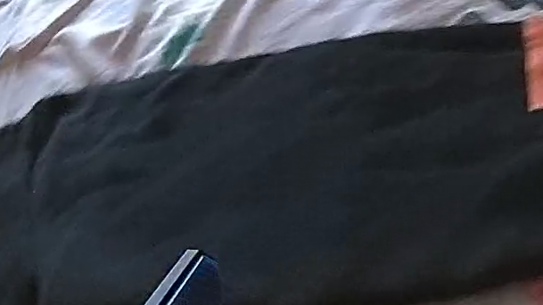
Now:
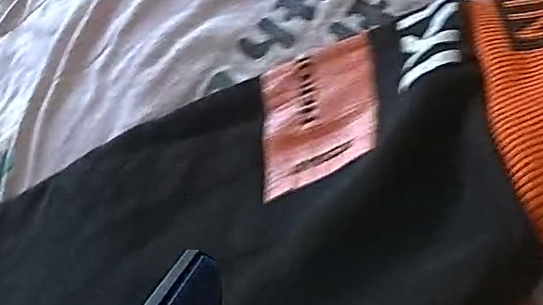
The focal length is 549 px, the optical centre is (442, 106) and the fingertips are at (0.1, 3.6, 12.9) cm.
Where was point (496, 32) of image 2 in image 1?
out of view
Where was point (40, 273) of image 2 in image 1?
[245, 130]
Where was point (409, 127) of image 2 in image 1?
out of view
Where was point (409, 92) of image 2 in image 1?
out of view
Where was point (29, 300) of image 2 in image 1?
[224, 152]
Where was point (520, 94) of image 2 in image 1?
out of view
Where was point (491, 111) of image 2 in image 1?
out of view
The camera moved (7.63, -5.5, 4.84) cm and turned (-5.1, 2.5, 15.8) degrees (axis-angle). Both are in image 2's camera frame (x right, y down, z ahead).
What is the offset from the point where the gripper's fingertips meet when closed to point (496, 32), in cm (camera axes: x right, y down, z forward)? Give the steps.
Match in image 1: out of view, so can't triangulate
Depth by eye: about 15.6 cm
Right of the camera = (x - centre x) * depth / focal length = (496 - 442) * 15.6 / 549 = 1.5 cm
Down from the camera = (y - centre y) * depth / focal length = (32 - 106) * 15.6 / 549 = -2.1 cm
Offset = (right, down, depth) - fingertips = (1.5, -2.1, 15.6) - (0.1, 3.6, 12.9) = (1.4, -5.7, 2.7) cm
Would the fingertips close on that exact spot? no
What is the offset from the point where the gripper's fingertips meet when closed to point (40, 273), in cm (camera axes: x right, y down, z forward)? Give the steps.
Match in image 1: (245, 130)
Lens distortion: too large to triangulate
Depth by eye: about 17.5 cm
Right of the camera: about -16.7 cm
Down from the camera: about 6.9 cm
Offset = (right, down, depth) - fingertips = (-16.7, 6.9, 17.5) - (0.1, 3.6, 12.9) = (-16.8, 3.3, 4.6) cm
Would the fingertips close on that exact spot? no
